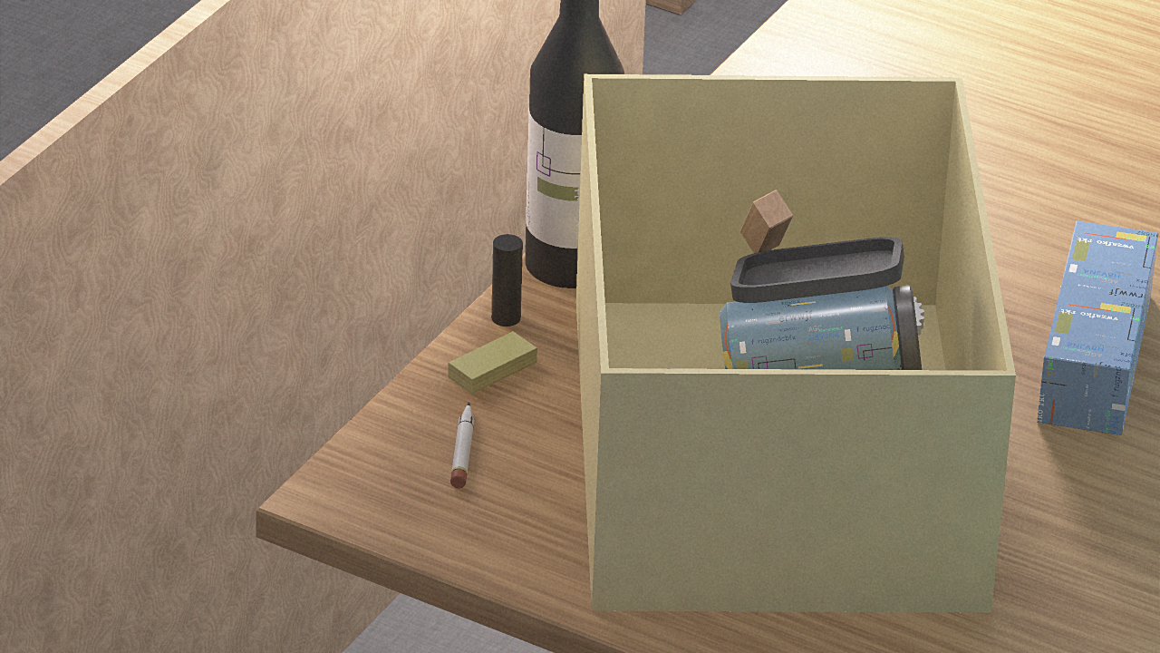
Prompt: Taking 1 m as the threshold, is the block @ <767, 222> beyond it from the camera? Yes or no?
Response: Yes

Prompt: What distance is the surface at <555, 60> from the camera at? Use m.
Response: 3.70 m

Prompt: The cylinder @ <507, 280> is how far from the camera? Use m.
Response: 3.73 m

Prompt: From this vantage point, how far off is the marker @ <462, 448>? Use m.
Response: 3.60 m

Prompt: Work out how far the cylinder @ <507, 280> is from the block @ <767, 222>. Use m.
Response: 0.28 m

